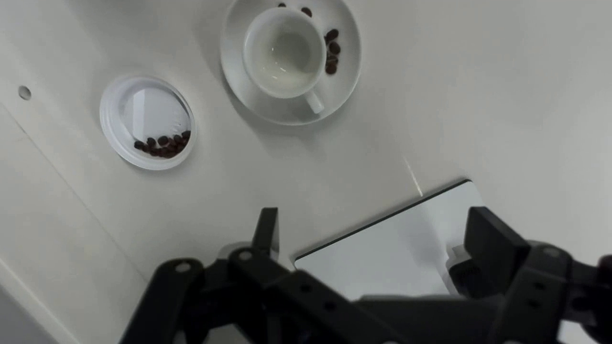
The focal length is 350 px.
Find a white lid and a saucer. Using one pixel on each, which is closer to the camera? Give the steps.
White lid: at (145, 111), depth ≈ 34.1 cm
Saucer: at (283, 111), depth ≈ 30.8 cm
Depths: 30.8 < 34.1
Answer: saucer
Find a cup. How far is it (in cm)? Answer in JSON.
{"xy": [283, 51], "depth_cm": 29.6}
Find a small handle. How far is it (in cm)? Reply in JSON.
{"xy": [313, 99], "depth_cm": 30.7}
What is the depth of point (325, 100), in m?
0.312
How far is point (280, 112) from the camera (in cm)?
30.8
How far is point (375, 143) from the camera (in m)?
0.329
